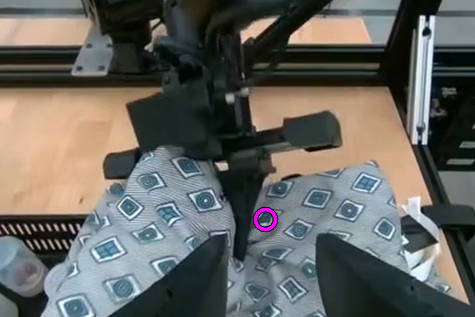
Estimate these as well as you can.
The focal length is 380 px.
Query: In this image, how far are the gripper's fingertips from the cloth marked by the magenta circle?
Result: 0.197m
